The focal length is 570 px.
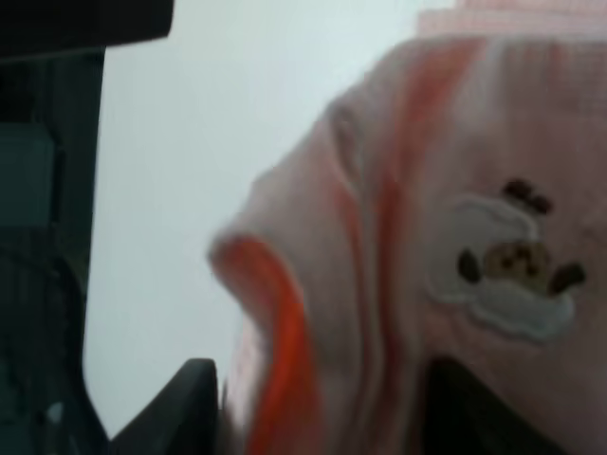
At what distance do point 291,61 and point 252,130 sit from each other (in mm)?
47

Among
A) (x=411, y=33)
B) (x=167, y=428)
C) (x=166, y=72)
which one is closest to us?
(x=167, y=428)

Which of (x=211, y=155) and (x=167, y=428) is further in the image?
(x=211, y=155)

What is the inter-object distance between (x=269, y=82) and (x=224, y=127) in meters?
0.055

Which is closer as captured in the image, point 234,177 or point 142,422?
point 142,422

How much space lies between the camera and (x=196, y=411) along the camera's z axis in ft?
0.326

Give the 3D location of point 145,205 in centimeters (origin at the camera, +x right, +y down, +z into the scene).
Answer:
(-12.4, -2.1, 45.5)

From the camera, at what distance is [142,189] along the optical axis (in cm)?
46.1

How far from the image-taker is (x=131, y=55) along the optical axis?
0.477 metres

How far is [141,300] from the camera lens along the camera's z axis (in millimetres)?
468

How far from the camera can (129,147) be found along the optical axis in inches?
19.28

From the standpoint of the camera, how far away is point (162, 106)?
1.365 ft

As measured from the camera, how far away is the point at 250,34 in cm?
29.9

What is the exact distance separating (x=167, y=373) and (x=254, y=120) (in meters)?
0.214

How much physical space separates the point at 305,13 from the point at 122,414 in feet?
1.334

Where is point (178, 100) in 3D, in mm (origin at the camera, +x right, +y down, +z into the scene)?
(-83, -89, 389)

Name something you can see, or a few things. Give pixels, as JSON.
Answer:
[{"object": "pink cloth", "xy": [454, 189]}]

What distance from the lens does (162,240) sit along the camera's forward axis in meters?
0.422
